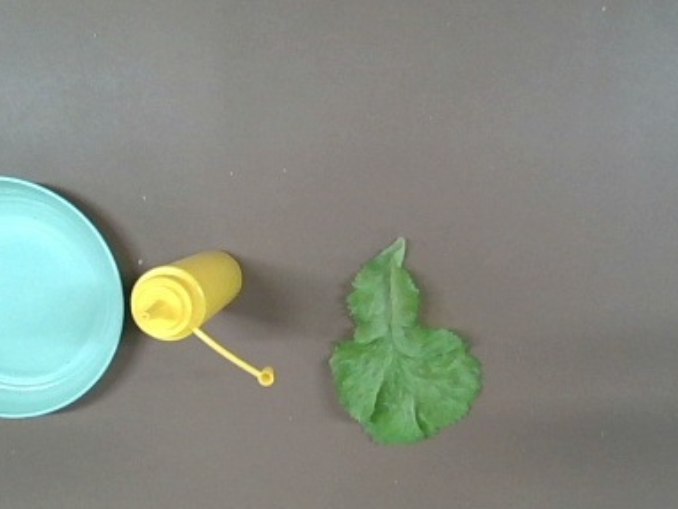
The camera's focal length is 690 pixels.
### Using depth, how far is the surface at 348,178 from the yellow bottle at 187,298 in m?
Somewhere around 0.189 m.

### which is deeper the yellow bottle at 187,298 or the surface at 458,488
The surface at 458,488 is further away.

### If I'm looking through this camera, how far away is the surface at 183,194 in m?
0.562 m or so.

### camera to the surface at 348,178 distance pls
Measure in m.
I'd say 0.555 m.

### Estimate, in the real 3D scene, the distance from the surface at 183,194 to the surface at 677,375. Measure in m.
Roughly 0.433 m in a straight line.

